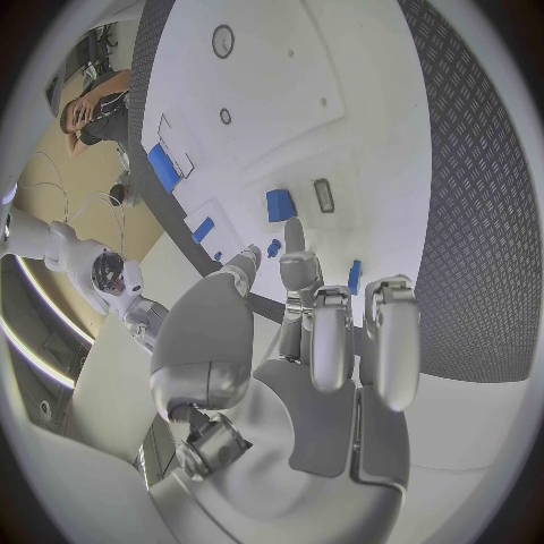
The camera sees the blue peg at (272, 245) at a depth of 19.3cm.
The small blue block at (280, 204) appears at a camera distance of 12.3cm.
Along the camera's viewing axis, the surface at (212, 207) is 20.4cm out.
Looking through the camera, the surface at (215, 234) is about 25.0cm away.
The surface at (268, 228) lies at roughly 18.0cm from the camera.
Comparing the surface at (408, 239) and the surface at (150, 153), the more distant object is the surface at (150, 153).
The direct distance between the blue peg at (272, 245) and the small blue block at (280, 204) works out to 7.3cm.
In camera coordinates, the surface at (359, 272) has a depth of 14.1cm.
